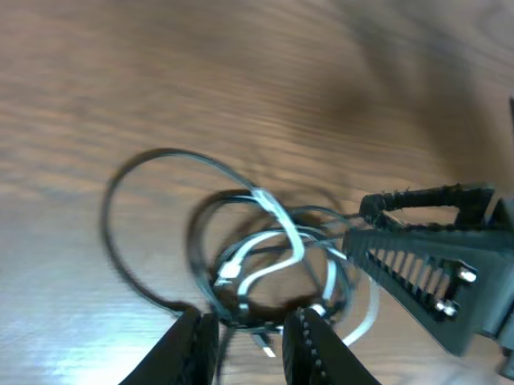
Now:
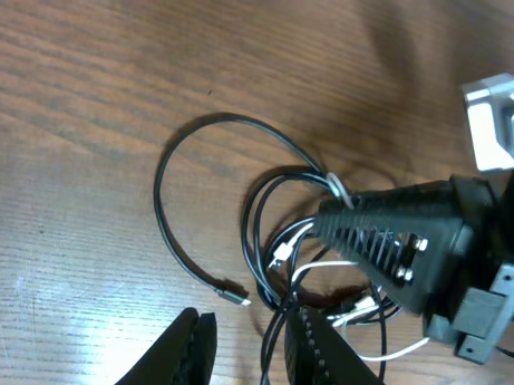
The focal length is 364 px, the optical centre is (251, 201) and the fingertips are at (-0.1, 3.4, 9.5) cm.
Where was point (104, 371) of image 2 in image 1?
out of view
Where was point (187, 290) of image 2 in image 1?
[142, 315]
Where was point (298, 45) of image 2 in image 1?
[226, 83]
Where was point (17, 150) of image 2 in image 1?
out of view
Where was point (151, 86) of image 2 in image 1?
[92, 130]
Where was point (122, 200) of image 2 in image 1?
[71, 236]
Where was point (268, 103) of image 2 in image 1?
[203, 136]
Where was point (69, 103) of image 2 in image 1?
[15, 152]
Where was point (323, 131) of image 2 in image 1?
[258, 156]
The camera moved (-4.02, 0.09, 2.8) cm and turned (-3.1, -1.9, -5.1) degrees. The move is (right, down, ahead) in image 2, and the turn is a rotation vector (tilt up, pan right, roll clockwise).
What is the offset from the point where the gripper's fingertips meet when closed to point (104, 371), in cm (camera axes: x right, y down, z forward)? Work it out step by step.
In image 1: out of view, so can't triangulate
Estimated depth ≈ 28.3 cm
Right of the camera ≈ -11.6 cm
Down from the camera ≈ 13.3 cm
Offset = (right, down, depth) - fingertips = (-11.6, 13.3, 28.3) - (-0.1, 3.4, 9.5) = (-11.5, 9.9, 18.8) cm
Between the fingers? no
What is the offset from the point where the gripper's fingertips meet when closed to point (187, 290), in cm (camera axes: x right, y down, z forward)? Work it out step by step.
In image 1: (142, 315)
Lens distortion: small
With the camera's turn undone = (142, 315) rotated by (3.1, 1.9, 5.1) degrees = (148, 283)
Parallax in x = 148 - 187 = -39 px
Pixels from centre = 148 - 251 = -103 px
Depth = (focal length · move right - pixels from centre · move ahead) / parallax = (364 · (-4.02) - (-103) · 2.8) / (-39) = (-1463.28 - (-288.4)) / (-39) = -1174.88 / (-39) = 30.1 cm
Right of the camera = (x - centre x) · depth / focal length = (187 - 251) · 30.1 / 364 = -5.3 cm
Down from the camera = (y - centre y) · depth / focal length = (290 - 201) · 30.1 / 364 = 7.4 cm
Offset = (right, down, depth) - fingertips = (-5.3, 7.4, 30.1) - (-0.1, 3.4, 9.5) = (-5.2, 4.0, 20.6) cm
Between the fingers? no
